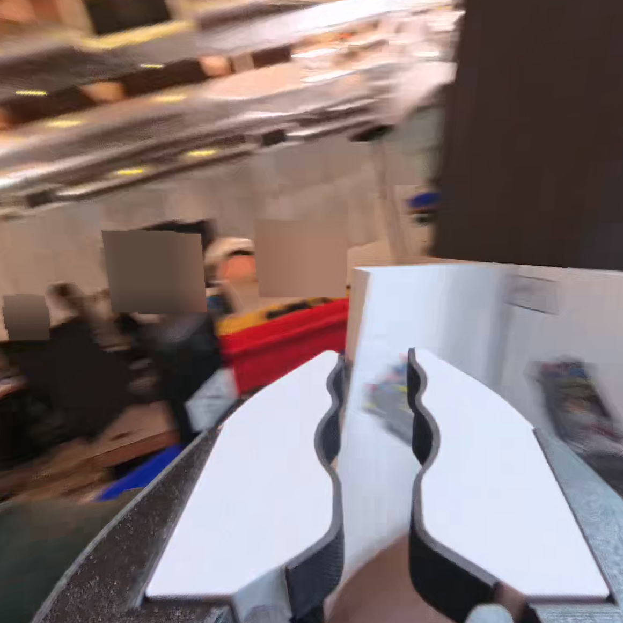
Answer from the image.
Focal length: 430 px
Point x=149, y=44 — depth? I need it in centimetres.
360.3 centimetres.
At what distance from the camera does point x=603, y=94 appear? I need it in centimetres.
Looks like 19.7 centimetres.
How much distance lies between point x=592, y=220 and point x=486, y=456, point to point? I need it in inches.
Best guess: 6.5 inches.
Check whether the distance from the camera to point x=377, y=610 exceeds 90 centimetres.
no
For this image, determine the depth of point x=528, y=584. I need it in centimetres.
Looks like 5.3 centimetres.
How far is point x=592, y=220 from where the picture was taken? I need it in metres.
Depth: 0.193 metres.
